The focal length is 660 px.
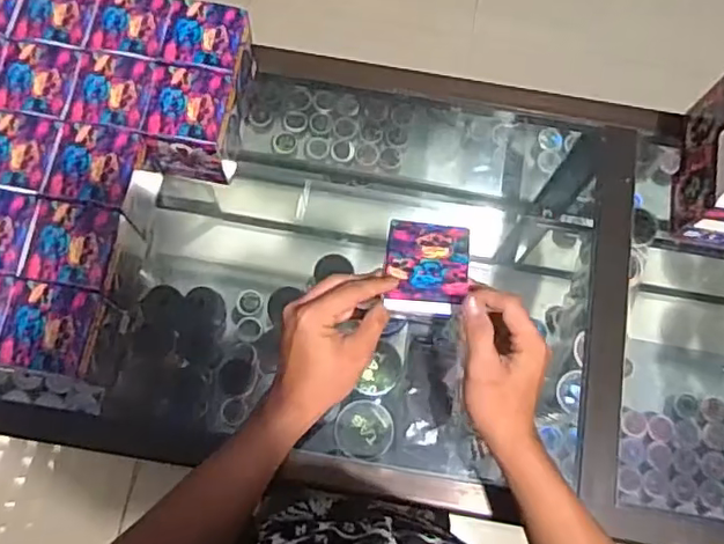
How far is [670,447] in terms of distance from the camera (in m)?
1.155

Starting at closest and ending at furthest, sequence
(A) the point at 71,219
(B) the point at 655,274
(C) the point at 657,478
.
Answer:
(A) the point at 71,219, (C) the point at 657,478, (B) the point at 655,274

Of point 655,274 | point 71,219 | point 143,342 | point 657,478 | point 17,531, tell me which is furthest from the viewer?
point 17,531

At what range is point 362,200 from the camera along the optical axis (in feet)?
4.280

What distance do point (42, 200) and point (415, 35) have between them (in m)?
1.738

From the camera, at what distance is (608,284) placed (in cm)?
66.5

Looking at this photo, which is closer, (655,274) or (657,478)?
(657,478)

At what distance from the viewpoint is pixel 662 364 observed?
3.910 feet

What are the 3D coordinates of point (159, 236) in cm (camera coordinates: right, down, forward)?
(-37.6, -6.5, 122.8)

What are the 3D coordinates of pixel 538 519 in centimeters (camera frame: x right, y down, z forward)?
(13.4, 18.8, 50.6)

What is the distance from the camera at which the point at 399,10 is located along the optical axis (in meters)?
2.066

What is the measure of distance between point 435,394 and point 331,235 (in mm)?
610

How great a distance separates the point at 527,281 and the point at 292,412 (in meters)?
0.852

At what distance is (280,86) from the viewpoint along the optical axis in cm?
131.2

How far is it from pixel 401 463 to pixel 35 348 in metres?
0.454

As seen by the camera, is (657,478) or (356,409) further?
(657,478)

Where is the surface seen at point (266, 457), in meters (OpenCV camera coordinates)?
(-0.075, 0.147, 0.524)

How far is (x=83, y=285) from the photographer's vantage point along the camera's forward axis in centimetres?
55.4

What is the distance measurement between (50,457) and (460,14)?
1893 millimetres

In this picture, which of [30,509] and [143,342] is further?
[30,509]

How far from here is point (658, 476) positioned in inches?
44.57

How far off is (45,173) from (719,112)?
0.625 meters

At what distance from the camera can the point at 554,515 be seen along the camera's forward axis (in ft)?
1.649
